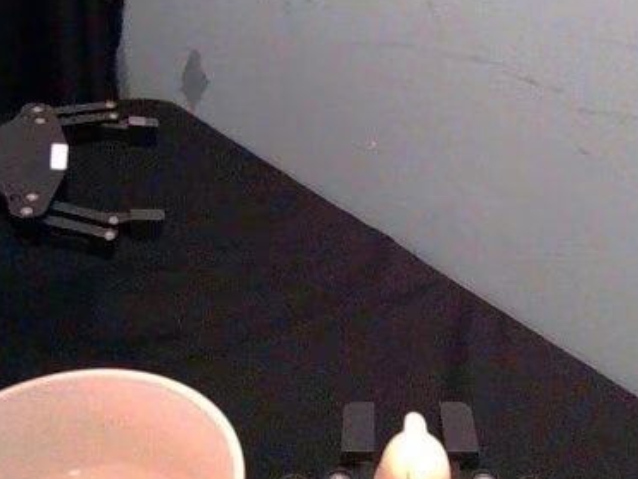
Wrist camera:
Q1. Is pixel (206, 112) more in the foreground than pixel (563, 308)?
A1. Nope

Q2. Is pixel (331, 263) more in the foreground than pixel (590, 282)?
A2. Nope

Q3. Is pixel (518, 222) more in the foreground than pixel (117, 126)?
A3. Nope

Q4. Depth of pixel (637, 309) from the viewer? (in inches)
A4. 16.9 inches

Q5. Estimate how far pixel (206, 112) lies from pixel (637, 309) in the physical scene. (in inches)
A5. 22.6 inches

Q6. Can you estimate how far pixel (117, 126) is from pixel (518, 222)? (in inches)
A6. 11.3 inches

